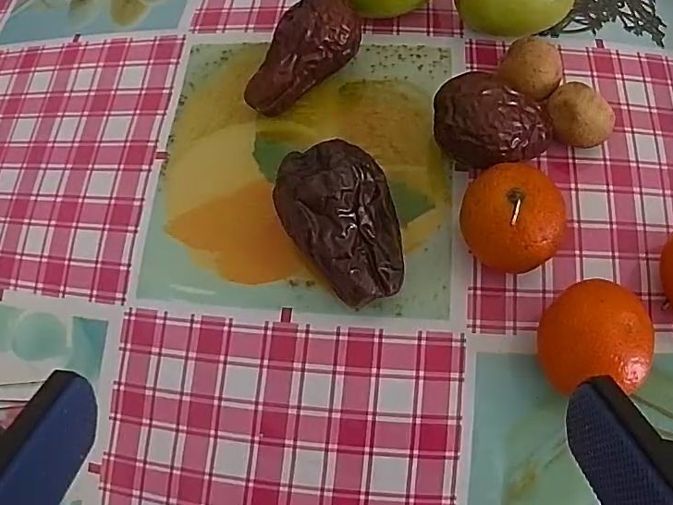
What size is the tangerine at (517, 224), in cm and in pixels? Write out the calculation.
Physical span ≈ 3.4 cm
Endpoints: (478, 174), (546, 260)
Apparent span = √((546 − 478)² + (260 − 174)²) = 110 px
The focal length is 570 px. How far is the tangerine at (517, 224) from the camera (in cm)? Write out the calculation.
Depth = focal length × physical span ÷ apparent span = 570 × 3.4 ÷ 110 = 17.6 cm
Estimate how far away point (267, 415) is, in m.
0.176
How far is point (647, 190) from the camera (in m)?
0.190
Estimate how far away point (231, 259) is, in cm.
19.8
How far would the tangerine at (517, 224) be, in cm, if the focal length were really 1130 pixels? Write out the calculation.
Depth = focal length × physical span ÷ apparent span = 1130 × 3.4 ÷ 110 = 34.9 cm
